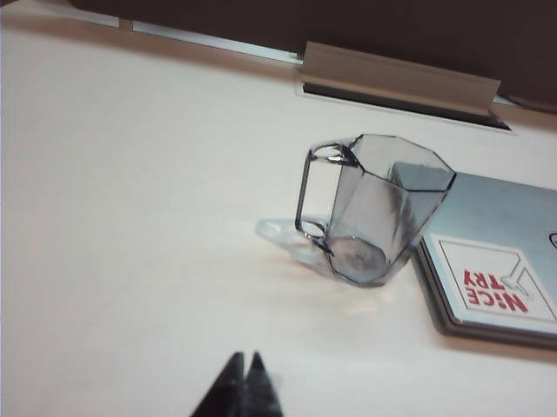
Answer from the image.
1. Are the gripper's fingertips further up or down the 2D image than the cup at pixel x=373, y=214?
down
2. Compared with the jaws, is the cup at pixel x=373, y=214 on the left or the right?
right
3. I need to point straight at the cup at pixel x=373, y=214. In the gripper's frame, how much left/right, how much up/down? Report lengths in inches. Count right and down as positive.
(2.7, 2.3)
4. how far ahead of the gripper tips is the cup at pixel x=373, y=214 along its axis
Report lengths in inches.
7.0
